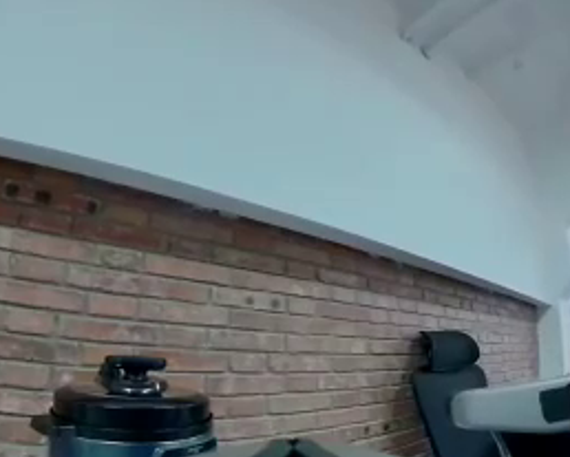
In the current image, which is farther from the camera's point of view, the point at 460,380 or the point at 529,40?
the point at 529,40

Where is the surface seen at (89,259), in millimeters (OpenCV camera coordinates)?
(-456, 62, 715)

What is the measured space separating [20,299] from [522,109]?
11.520ft

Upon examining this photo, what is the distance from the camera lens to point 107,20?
2.506ft

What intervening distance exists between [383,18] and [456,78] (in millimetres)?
757

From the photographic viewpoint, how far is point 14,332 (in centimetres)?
57.5

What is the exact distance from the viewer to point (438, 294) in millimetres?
1463

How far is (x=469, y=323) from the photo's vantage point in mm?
1580

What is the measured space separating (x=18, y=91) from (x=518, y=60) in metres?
2.922

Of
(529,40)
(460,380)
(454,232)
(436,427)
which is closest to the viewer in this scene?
(436,427)

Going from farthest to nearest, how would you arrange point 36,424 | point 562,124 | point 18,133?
point 562,124, point 18,133, point 36,424

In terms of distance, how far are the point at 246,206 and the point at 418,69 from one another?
1.466 meters

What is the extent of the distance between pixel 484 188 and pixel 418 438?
4.718 ft

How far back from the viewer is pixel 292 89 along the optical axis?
106.7 cm

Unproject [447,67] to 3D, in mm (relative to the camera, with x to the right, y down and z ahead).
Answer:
(1072, -1109, 2051)

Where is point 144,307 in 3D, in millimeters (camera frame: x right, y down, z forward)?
(-339, 185, 752)

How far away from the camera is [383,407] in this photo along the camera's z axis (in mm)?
1074

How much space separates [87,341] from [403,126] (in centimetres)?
141.0

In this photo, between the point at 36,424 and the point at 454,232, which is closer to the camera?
the point at 36,424

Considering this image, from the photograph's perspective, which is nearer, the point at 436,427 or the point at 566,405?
the point at 566,405

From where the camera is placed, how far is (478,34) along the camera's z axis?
1.998 m

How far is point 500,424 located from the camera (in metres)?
0.148

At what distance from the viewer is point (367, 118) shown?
126.8 centimetres
